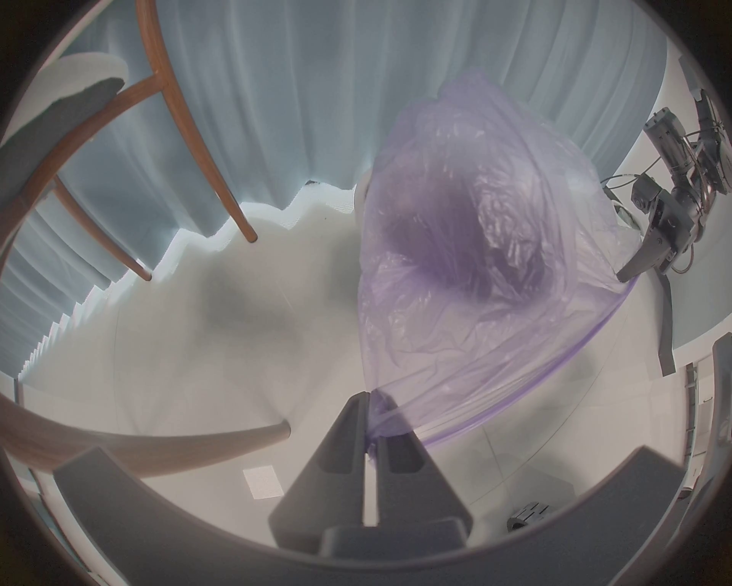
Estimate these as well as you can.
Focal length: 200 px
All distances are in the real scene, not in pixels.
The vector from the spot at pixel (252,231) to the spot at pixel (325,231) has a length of 18.9 centimeters.
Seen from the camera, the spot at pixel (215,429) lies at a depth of 27.8 centimeters.
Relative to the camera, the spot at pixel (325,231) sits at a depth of 48.7 centimeters.
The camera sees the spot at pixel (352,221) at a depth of 50.9 centimeters.
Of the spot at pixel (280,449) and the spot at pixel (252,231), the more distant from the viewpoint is the spot at pixel (252,231).
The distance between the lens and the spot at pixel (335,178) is 48.3 centimeters.
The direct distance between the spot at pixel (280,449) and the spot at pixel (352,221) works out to 53.6 centimeters.
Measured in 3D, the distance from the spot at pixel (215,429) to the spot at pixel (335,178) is 64.8 centimeters.
